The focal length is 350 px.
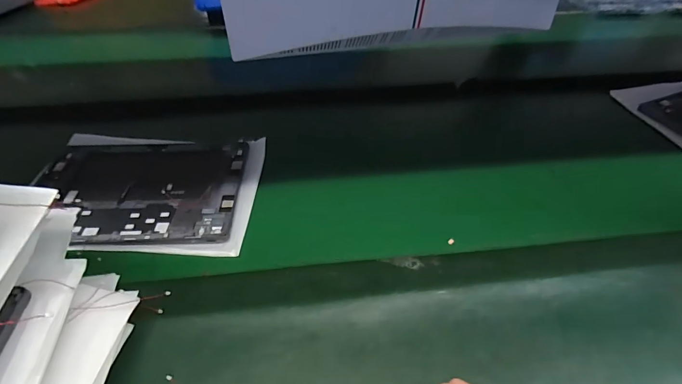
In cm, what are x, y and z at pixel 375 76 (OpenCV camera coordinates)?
(9.0, -30.0, 92.4)

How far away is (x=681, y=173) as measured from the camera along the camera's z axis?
0.45 m

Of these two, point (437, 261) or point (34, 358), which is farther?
point (437, 261)

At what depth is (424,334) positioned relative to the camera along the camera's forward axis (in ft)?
1.04

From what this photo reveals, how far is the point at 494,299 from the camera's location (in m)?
0.34

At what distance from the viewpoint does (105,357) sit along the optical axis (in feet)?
0.88

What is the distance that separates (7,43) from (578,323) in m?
1.28

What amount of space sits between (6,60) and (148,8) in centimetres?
39.1

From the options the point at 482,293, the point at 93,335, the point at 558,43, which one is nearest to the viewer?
the point at 93,335

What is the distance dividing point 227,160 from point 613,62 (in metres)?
1.73

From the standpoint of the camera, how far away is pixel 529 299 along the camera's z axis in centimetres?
34.3

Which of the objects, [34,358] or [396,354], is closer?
[34,358]

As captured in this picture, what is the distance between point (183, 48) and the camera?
1220 mm

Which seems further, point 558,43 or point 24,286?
point 558,43

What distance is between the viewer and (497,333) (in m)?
0.32

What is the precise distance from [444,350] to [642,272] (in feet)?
0.75

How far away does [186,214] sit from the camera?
1.366ft

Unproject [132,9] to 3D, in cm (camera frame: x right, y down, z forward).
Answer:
(-61.8, -54.1, 105.2)

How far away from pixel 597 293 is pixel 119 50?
1.32 meters

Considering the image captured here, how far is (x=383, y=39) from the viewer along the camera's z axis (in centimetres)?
49.0

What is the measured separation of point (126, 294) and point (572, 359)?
0.39m

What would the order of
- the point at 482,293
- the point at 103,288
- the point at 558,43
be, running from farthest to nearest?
1. the point at 558,43
2. the point at 482,293
3. the point at 103,288

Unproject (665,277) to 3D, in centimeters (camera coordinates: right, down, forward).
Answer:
(32.9, 8.6, 35.9)
